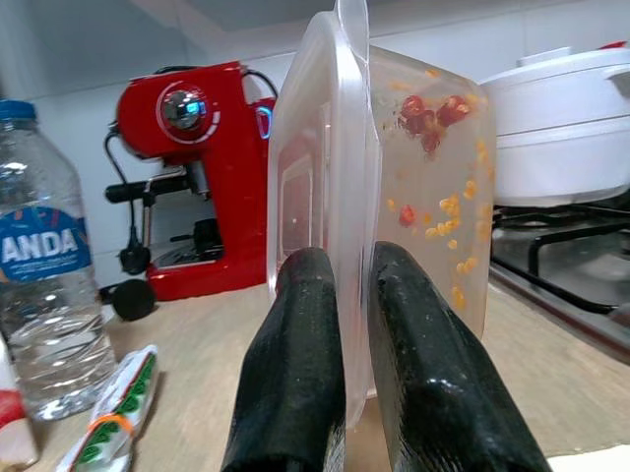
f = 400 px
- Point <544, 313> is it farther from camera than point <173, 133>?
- no
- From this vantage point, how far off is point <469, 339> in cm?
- ~6.4 cm
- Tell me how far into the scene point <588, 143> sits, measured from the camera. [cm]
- ~42.6 cm
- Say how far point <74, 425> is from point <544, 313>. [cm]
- ~32.9 cm
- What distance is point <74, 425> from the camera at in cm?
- ~24.7 cm
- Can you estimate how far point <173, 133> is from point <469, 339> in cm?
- ~47.3 cm
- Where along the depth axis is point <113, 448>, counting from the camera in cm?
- ~20.1 cm
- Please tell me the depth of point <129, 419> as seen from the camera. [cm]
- ~22.3 cm
